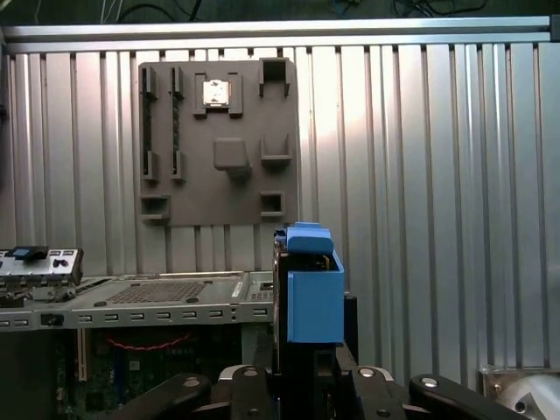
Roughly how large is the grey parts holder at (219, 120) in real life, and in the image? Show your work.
Real size ≈ 21.5 cm
Opposite edges: (216, 62), (219, 224)
Size in the image = √((219 − 216)² + (224 − 62)²) = 162 px
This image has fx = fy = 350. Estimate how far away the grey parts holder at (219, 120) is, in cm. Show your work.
Depth = focal length × real size ÷ size in the image = 350 × 21.5 ÷ 162 = 46.5 cm
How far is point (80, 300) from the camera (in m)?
0.320
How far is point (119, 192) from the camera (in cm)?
46.0
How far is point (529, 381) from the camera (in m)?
0.458
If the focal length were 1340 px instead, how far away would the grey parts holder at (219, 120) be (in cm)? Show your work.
Depth = focal length × real size ÷ size in the image = 1340 × 21.5 ÷ 162 = 177.8 cm
